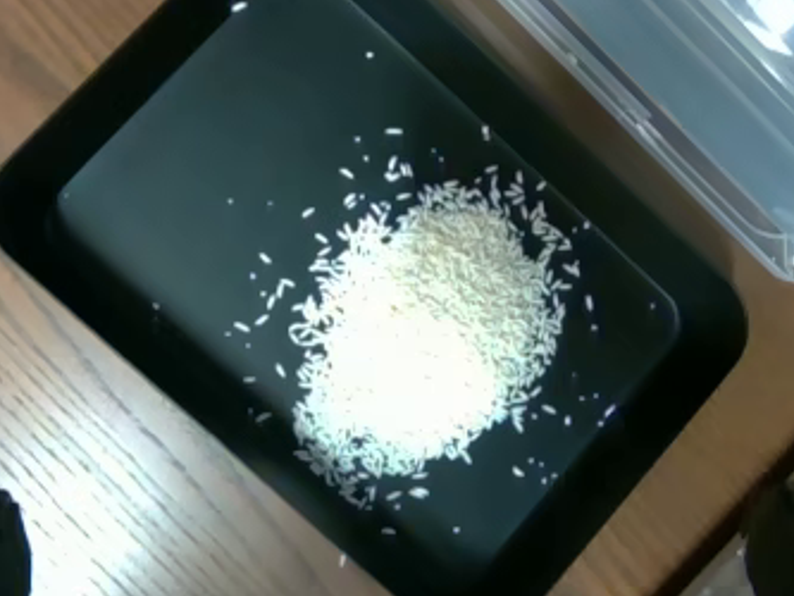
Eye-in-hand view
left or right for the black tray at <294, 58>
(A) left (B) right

A

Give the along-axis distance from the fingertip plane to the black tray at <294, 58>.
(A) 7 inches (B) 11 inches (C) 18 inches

B

